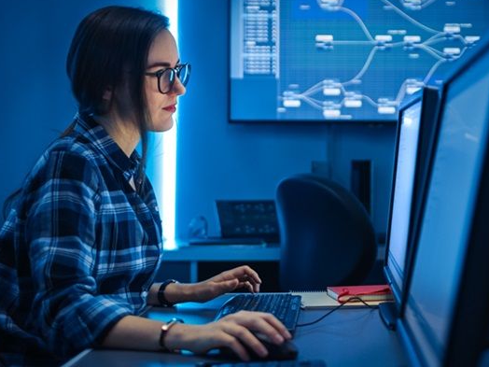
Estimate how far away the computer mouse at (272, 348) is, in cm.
88.4
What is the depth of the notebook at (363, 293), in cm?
135.2
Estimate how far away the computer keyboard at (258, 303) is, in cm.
123.1
